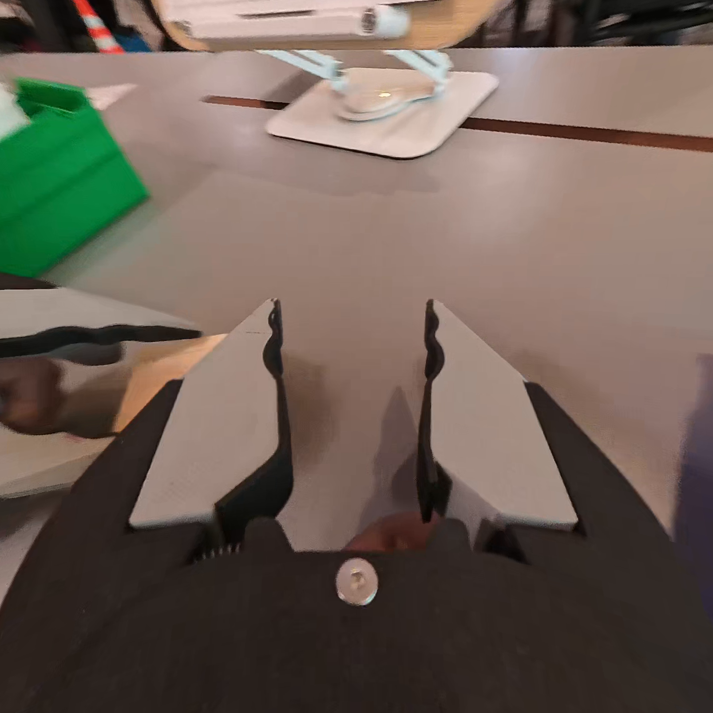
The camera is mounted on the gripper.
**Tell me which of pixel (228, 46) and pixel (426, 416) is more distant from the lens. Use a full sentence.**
Between pixel (228, 46) and pixel (426, 416), the object deeper in the scene is pixel (228, 46).

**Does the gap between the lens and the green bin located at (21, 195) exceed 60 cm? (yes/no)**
no

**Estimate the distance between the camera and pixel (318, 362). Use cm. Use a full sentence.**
The distance from the camera to pixel (318, 362) is 22.3 cm.

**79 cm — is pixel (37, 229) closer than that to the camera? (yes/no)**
yes

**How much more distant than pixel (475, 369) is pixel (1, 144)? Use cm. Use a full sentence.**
The offset in depth of pixel (1, 144) relative to pixel (475, 369) is 18.0 cm.

